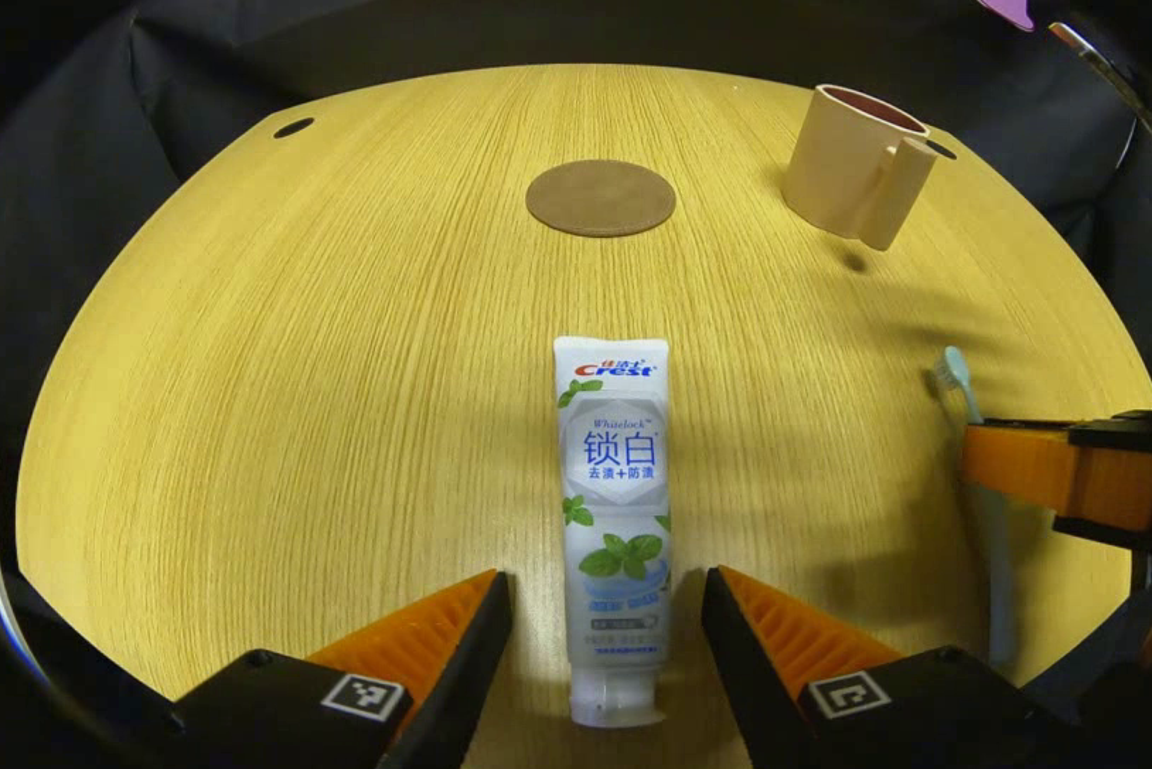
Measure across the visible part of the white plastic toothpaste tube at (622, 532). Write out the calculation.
Real size ≈ 3.0 cm
Edge pixels: (563, 533), (669, 532)
Size in pixels = √((669 − 563)² + (533 − 532)²) = 106 px
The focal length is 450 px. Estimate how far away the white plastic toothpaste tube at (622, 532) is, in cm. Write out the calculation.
Distance = focal length × real size / size in pixels = 450 × 3.0 / 106 = 12.7 cm
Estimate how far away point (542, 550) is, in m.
0.135
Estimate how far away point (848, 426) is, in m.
0.163
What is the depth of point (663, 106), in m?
0.318
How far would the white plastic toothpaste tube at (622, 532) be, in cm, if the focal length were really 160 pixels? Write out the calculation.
Distance = focal length × real size / size in pixels = 160 × 3.0 / 106 = 4.5 cm
